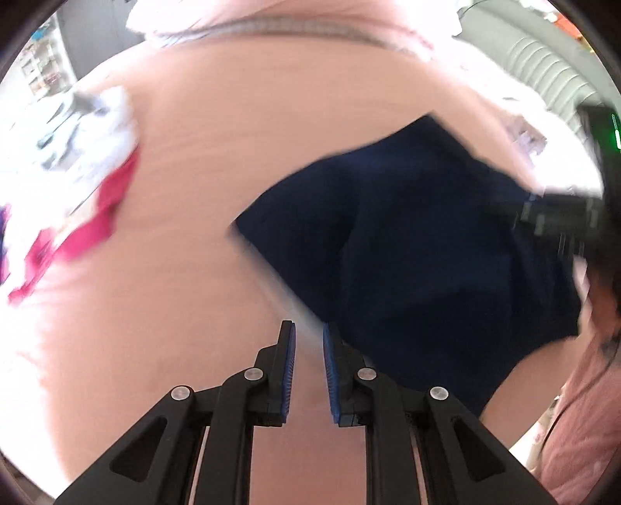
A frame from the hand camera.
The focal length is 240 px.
How much farther from the viewer is the spot at <327, 186> than the spot at <307, 451>, in centimeters?
Answer: 4.5 centimetres
What is the depth value of the spot at <167, 123>, in centimeters?
Answer: 16.4 centimetres
please estimate depth for the spot at <412, 176>
Give it in centimeters.
Answer: 13.4 centimetres
Which is nearer in depth, the spot at <176, 428> or the spot at <253, 110>?
Answer: the spot at <176, 428>
Give the depth of the spot at <129, 271> relative to the camera. Give it in centimeters.
Answer: 11.3 centimetres
how far between the spot at <167, 123> and the spot at <129, 271>
Give it in centimeters.
Answer: 14.3 centimetres
Please compute the straight-line distance between the spot at <327, 186> and the spot at <412, 176>. Give it in centimeters.
Answer: 5.5 centimetres
